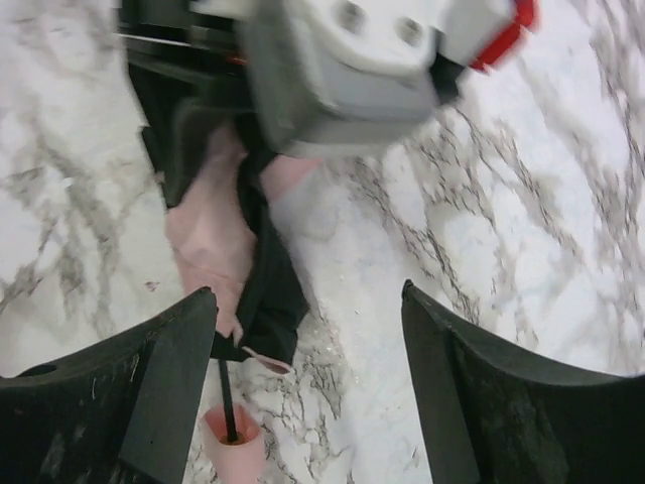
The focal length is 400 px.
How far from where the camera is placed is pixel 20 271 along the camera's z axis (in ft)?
0.788

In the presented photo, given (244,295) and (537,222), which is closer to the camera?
(244,295)

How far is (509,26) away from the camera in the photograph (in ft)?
0.312

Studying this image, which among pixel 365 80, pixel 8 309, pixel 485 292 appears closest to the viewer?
pixel 365 80

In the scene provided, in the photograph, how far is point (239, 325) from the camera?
0.203 m

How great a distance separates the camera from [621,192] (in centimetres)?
31.8

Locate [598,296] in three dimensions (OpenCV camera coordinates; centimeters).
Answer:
(21.8, 4.2, 31.3)

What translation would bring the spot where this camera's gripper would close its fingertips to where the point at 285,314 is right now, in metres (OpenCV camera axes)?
(-0.017, 0.020, 0.077)

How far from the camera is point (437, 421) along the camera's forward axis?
105 millimetres

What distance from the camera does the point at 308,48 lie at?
0.087 meters

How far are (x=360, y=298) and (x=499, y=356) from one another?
0.197m

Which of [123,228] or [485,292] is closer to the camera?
[123,228]

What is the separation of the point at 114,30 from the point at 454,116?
239 millimetres

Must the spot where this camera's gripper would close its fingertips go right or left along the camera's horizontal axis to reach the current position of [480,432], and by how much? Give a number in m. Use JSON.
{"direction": "right", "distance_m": 0.036}

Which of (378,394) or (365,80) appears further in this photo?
(378,394)

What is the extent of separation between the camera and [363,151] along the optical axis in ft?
0.362

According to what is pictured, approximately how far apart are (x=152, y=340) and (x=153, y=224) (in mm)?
178

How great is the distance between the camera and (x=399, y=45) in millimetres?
90

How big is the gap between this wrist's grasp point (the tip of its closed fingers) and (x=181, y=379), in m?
0.054

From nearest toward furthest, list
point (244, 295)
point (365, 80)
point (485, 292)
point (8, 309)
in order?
point (365, 80)
point (244, 295)
point (8, 309)
point (485, 292)

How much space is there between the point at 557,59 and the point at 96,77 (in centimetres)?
33.8

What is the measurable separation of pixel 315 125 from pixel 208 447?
0.221 m

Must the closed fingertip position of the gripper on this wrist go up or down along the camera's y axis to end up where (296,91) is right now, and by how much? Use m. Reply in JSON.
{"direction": "up", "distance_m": 0.054}

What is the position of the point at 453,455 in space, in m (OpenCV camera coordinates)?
(0.030, 0.050, 0.093)

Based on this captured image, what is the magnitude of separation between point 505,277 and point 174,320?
0.853ft

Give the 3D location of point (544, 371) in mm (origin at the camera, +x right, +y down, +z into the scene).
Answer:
(40, 23, 72)

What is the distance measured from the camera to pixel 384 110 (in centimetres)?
9.0
